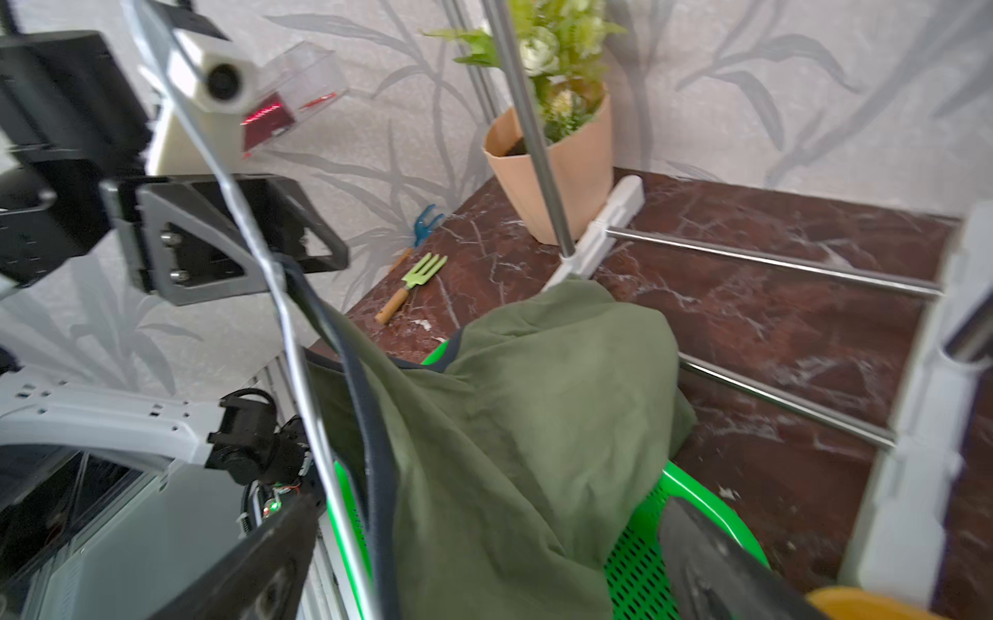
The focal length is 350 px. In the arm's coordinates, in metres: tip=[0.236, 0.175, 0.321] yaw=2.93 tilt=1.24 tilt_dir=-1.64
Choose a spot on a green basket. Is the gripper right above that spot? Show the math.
Green basket: pixel (643, 599)
Going straight down, the gripper lands at: (602, 596)
Error right in the image ≈ 0.015 m
Error up in the image ≈ 0.009 m
Image right, in the arm's axes = (cos(yaw), sin(yaw)) = (cos(2.93), sin(2.93)) = (-0.978, 0.210)
Image up, in the arm's axes = (-sin(yaw), cos(yaw)) = (-0.210, -0.978)
Move = error right · image right + error up · image up = 0.015 · (-0.978, 0.210) + 0.009 · (-0.210, -0.978) = (-0.017, -0.006) m
Goal = tip + move = (0.236, 0.175) + (-0.017, -0.006) = (0.219, 0.169) m
Length of the move = √((-0.017)² + (-0.006)²) = 0.018 m
Lined up (within 0.02 m)? 0.018 < 0.02, so yes
